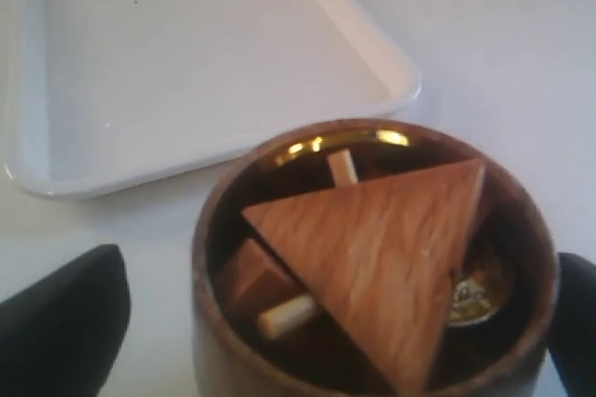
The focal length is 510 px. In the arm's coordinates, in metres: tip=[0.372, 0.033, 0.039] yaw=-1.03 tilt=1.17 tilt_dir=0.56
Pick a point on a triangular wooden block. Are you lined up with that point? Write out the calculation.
Triangular wooden block: pixel (386, 250)
Going straight down, the gripper lands at: (339, 309)
Offset right in the image ≈ 0.008 m
Offset up in the image ≈ -0.010 m, after correcting for the viewing angle (in raw pixels, the point is above the landing spot)
Image right, in the arm's axes = (cos(yaw), sin(yaw)) = (cos(-1.03), sin(-1.03)) = (0.515, -0.857)
Image up, in the arm's axes = (-sin(yaw), cos(yaw)) = (0.857, 0.515)
Move = offset right · image right + offset up · image up = 0.008 · (0.515, -0.857) + (-0.010) · (0.857, 0.515) = (-0.004, -0.012) m
Target = tip + move = (0.372, 0.033) + (-0.004, -0.012) = (0.368, 0.021) m
Distance to move = √((-0.004)² + (-0.012)²) = 0.013 m
Lined up (within 0.02 m)? 0.013 < 0.02, so yes
